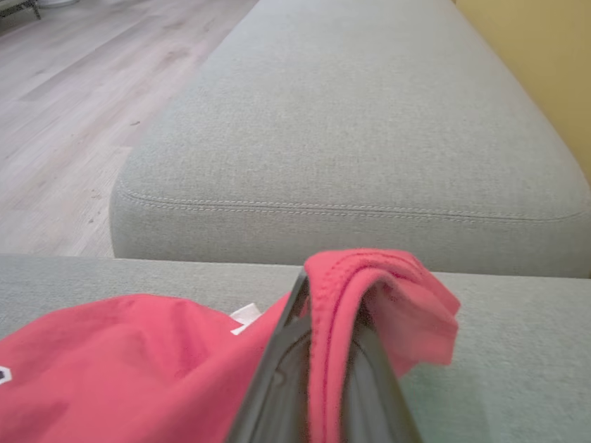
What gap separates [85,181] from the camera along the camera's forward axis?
0.991 m

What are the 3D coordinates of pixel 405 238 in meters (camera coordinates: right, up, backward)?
(0.112, -0.017, -0.345)

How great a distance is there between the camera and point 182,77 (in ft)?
4.878

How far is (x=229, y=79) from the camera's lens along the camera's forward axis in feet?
1.692

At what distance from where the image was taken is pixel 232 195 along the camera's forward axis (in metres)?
0.369

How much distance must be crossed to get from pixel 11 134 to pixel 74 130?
0.219 metres

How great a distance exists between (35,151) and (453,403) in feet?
4.391

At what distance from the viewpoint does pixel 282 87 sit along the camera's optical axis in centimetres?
47.4

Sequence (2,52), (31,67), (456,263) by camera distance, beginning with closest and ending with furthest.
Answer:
(456,263) → (31,67) → (2,52)

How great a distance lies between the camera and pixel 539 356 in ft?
0.593

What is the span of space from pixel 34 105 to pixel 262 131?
4.547ft

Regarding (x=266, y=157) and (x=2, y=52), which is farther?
(x=2, y=52)

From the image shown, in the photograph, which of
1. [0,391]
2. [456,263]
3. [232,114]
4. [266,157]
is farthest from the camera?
[232,114]

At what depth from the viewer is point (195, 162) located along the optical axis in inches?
15.35

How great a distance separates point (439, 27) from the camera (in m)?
0.692

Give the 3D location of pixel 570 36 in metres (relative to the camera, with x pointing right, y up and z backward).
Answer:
(0.384, 0.260, -0.463)

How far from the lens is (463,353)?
0.184 m

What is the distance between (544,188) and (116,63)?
1.819 m

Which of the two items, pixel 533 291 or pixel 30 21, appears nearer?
pixel 533 291

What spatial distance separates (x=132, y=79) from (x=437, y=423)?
1.672 meters

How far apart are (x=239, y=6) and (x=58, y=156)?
175.5cm

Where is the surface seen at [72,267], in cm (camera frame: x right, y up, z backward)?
(-16.3, -3.5, -26.3)

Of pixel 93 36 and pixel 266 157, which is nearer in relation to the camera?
pixel 266 157
